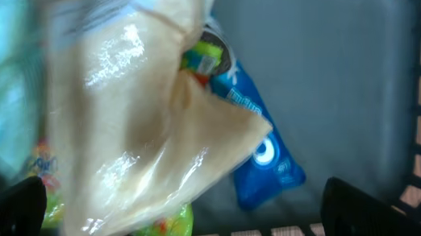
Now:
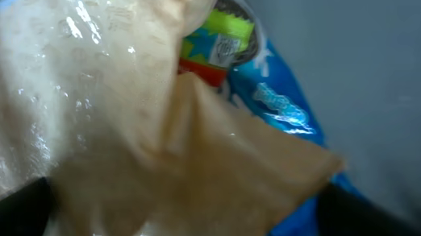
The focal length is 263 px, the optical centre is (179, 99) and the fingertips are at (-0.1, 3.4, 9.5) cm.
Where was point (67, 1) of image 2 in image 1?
[127, 32]
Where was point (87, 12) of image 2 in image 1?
[137, 38]
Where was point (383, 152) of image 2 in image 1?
[323, 145]
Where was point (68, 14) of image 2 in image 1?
[126, 39]
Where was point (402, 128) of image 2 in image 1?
[334, 128]
